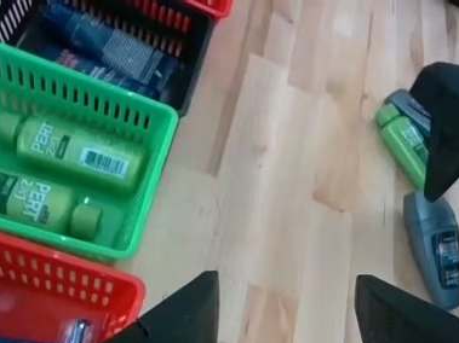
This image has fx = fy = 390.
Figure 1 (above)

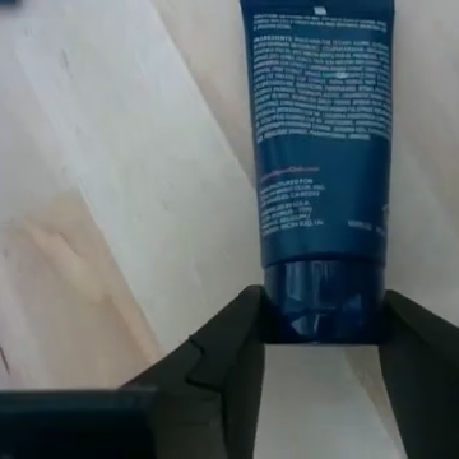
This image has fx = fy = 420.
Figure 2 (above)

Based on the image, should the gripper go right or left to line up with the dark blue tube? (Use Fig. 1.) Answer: left
